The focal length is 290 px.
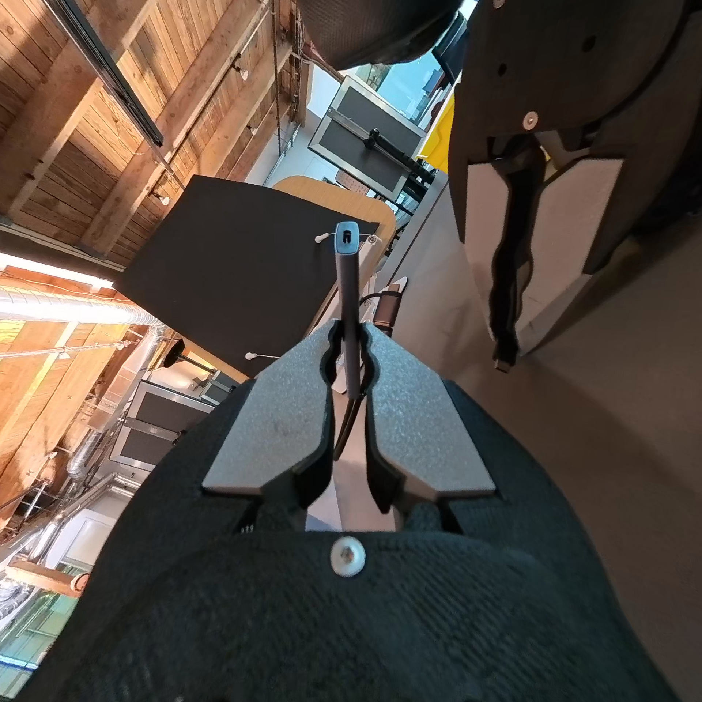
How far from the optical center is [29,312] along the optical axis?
232.4 centimetres

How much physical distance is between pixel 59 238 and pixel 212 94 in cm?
289.8

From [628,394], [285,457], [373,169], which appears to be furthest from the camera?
[373,169]

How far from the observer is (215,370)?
13.932 feet

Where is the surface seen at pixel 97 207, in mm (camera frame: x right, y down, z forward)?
(-2997, -1698, 3476)

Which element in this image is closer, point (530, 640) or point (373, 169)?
point (530, 640)

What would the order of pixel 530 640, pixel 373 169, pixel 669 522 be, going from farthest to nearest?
1. pixel 373 169
2. pixel 669 522
3. pixel 530 640

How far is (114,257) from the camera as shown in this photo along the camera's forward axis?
4245mm

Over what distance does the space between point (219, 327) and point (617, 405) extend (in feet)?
1.51

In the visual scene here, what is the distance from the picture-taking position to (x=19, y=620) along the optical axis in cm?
475.0

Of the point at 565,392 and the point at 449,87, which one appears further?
the point at 449,87

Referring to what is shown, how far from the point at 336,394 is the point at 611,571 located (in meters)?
0.43

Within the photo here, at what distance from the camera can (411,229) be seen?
0.69 metres

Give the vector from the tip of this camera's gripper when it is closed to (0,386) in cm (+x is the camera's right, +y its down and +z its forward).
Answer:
(-408.1, 42.6, 327.8)

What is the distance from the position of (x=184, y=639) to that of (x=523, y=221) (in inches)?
7.31

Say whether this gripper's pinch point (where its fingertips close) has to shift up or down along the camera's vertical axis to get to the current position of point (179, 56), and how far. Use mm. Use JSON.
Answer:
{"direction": "up", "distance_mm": 3382}

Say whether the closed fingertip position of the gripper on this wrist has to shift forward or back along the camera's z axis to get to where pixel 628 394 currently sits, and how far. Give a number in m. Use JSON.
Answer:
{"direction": "back", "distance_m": 0.034}

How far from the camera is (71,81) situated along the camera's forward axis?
2.35 m

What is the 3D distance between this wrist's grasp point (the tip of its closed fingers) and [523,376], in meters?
0.11

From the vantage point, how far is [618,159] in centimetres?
9.9

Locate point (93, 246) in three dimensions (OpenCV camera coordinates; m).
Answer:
(-3.086, -1.248, 3.533)

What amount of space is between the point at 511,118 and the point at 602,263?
0.225ft

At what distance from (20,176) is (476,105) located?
368.3 centimetres

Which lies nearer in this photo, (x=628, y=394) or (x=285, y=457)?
(x=285, y=457)

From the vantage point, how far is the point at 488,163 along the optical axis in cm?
13.7

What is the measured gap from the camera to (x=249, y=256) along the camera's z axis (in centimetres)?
48.2

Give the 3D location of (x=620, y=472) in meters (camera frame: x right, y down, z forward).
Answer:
(0.098, 0.044, 0.107)
